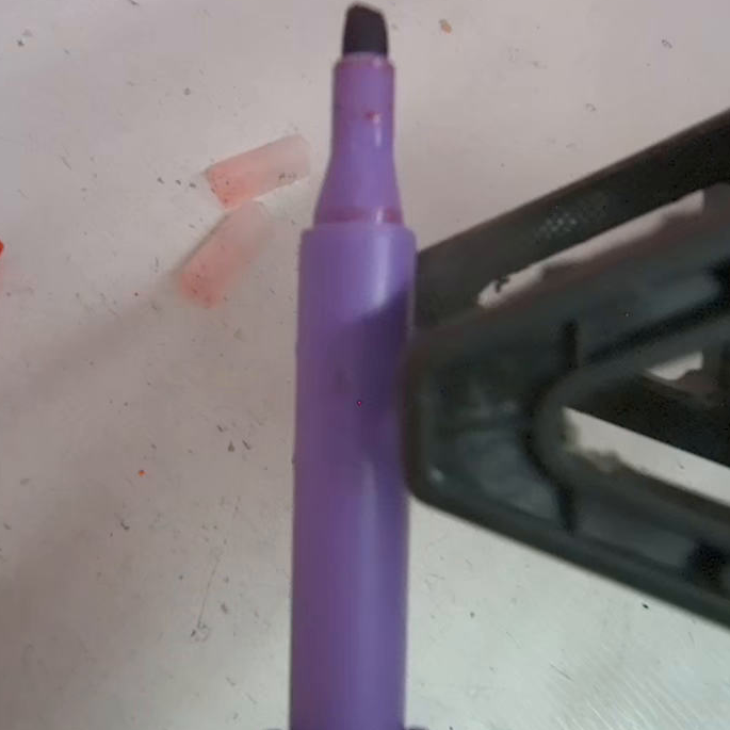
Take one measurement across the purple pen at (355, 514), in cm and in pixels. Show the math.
Actual span ≈ 1.4 cm
Edge pixels: (293, 513), (408, 516)
Apparent span = √((408 − 293)² + (516 − 513)²) = 115 px
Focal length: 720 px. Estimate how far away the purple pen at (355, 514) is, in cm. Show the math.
Depth = focal length × actual span ÷ apparent span = 720 × 1.4 ÷ 115 = 8.8 cm
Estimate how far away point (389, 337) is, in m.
0.09
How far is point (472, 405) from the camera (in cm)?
6.9
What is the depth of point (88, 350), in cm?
22.4
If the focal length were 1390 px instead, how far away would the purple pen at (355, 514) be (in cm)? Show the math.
Depth = focal length × actual span ÷ apparent span = 1390 × 1.4 ÷ 115 = 16.9 cm
